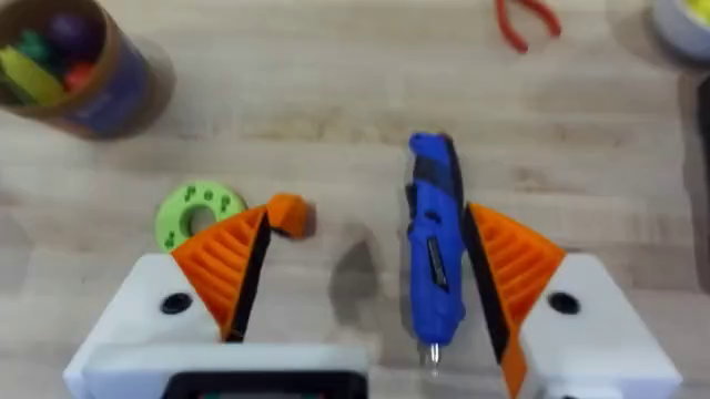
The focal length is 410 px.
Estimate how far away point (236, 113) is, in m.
0.458
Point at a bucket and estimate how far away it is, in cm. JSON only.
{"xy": [94, 111], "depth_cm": 39.7}
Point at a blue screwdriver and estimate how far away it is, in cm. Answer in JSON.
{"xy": [435, 188], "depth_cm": 38.3}
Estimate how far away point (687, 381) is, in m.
0.363
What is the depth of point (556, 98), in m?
0.441
